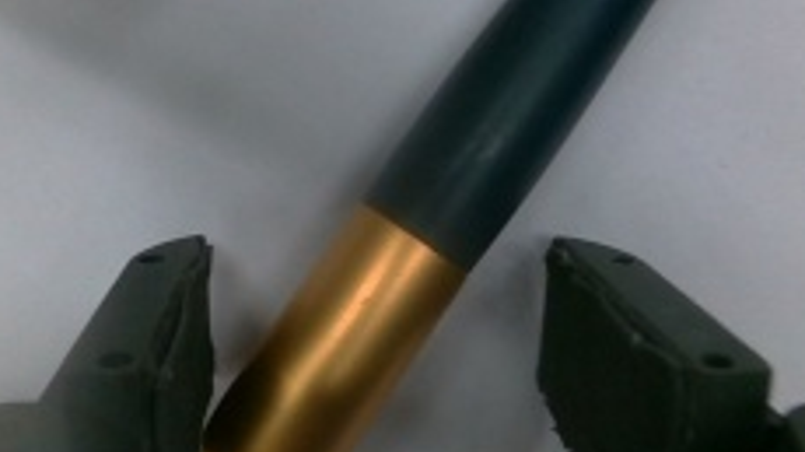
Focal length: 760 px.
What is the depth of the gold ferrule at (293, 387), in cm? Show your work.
Real span: about 1.6 cm
Edges: (254, 360), (358, 431)
Span in pixels = sqrt((358 - 254)^2 + (431 - 360)^2) = 126 px
Distance from the camera = focal length * real span / span in pixels = 760 * 1.6 / 126 = 9.7 cm
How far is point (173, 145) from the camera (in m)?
0.107
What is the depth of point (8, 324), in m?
0.111
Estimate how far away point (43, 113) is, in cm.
10.7
